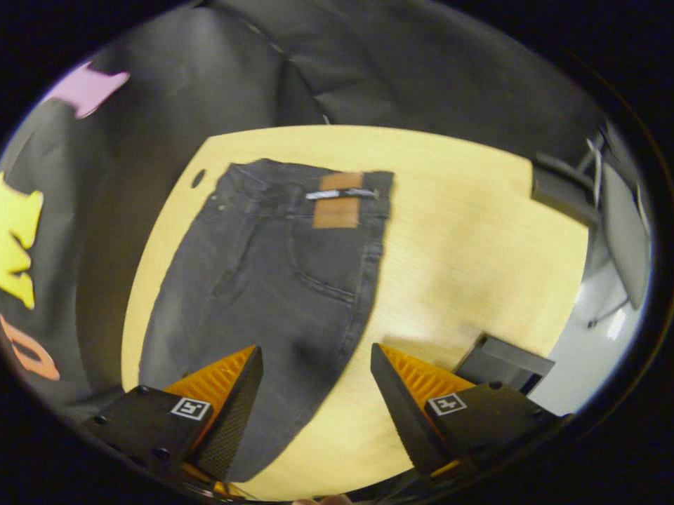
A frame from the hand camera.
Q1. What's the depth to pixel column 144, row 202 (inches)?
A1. 18.3 inches

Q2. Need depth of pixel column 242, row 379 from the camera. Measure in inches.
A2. 3.4 inches

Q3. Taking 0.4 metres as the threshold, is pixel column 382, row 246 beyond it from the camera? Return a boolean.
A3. false

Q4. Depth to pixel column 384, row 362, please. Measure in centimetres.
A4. 11.8 centimetres

